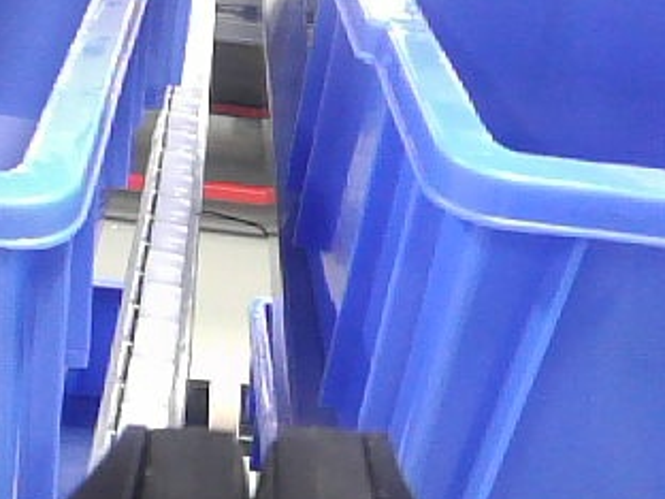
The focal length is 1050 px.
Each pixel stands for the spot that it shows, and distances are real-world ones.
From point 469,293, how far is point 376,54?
12.1 centimetres

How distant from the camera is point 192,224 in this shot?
57.3cm

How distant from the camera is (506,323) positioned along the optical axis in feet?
1.006

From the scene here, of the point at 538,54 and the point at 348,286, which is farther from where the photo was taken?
the point at 538,54

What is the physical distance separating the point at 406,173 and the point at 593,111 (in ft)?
1.186

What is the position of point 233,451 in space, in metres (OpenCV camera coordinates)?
(-0.010, 0.021, 0.110)

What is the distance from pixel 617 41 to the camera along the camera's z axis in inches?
25.31

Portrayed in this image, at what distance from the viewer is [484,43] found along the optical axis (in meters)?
0.650

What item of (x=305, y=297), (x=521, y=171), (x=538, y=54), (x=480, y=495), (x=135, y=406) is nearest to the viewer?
(x=521, y=171)

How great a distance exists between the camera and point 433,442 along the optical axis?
33.2 cm

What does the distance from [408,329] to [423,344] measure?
0.012 meters

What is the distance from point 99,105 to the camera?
0.314 meters

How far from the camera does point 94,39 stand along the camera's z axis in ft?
1.199

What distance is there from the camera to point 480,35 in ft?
2.120

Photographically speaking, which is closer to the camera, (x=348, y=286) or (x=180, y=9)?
(x=348, y=286)

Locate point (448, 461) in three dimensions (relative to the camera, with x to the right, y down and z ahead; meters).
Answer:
(0.037, 0.067, 0.336)

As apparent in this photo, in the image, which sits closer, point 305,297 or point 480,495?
point 480,495

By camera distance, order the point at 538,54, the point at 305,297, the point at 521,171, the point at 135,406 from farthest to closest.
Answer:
the point at 538,54 > the point at 305,297 > the point at 135,406 > the point at 521,171

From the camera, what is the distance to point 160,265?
1.755ft

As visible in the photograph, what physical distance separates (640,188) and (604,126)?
0.407 meters

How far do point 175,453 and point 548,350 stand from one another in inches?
8.56

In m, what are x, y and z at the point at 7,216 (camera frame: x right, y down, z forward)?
(-0.083, -0.009, 0.262)

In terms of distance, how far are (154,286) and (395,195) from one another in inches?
7.75
